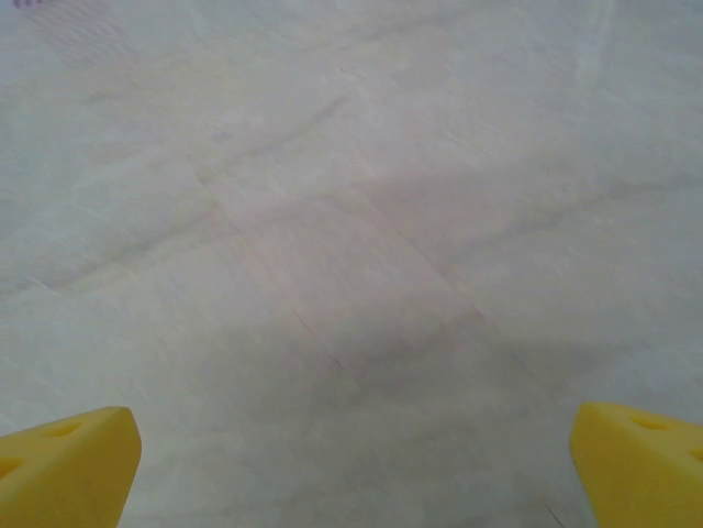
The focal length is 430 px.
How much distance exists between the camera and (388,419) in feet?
0.490

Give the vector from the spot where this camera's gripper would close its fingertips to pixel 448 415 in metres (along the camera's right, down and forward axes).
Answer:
(0.033, 0.016, 0.054)

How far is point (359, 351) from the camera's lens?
0.540ft

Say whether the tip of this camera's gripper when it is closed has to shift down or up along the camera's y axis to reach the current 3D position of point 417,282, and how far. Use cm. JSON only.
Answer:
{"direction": "up", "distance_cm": 2.8}

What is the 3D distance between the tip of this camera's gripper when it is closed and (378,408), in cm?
6.2

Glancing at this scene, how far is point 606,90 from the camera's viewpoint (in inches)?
8.43

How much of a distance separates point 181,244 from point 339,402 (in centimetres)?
11.2

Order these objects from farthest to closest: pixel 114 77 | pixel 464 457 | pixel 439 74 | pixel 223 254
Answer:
pixel 114 77 → pixel 439 74 → pixel 223 254 → pixel 464 457

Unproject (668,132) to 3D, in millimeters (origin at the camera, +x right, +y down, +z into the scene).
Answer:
(146, -60, 193)

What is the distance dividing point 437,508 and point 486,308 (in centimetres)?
7.1

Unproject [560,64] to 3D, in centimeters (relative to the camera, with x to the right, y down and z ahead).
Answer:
(11.6, -10.8, 23.0)

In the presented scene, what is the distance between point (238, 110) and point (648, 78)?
8.70 inches

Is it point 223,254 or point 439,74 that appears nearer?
point 223,254

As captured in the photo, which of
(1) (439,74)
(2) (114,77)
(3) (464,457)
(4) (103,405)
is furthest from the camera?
(2) (114,77)

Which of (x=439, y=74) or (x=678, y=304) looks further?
(x=439, y=74)

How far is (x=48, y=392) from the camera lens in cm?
18.0

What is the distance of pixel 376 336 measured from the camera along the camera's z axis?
0.167 metres

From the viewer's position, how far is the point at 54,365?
186 mm

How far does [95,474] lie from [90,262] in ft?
0.533

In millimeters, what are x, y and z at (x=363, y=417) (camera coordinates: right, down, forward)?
(6, 53, 151)

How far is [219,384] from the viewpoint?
0.168m

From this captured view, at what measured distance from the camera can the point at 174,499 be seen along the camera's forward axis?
0.148 m

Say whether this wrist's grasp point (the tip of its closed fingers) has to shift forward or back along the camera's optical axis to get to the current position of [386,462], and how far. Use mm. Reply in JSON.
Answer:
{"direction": "forward", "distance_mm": 49}

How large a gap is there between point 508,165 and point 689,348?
10.1 cm

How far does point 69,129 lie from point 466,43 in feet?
0.855

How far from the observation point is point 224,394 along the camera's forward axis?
0.542ft

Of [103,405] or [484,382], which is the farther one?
[103,405]
